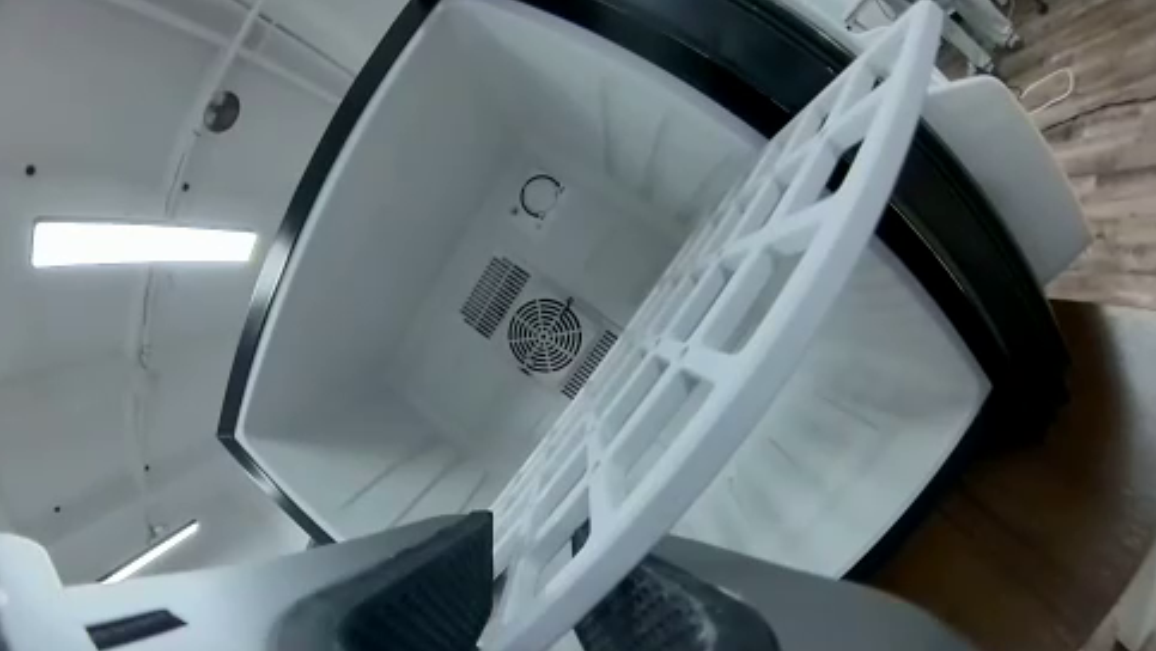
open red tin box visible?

No

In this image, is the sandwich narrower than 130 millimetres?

No sandwich in this image

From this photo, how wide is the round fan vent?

About 81 millimetres

